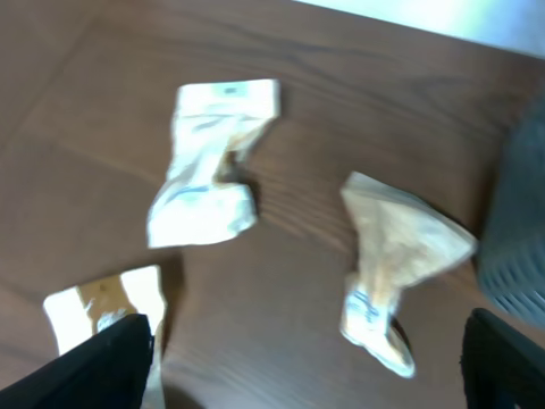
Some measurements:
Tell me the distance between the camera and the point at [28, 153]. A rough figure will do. The camera sees the point at [28, 153] at a depth of 53 cm.
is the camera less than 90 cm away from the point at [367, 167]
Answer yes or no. Yes
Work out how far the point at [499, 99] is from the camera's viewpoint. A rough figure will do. The z-distance from the camera to the point at [499, 99] is 48 cm.
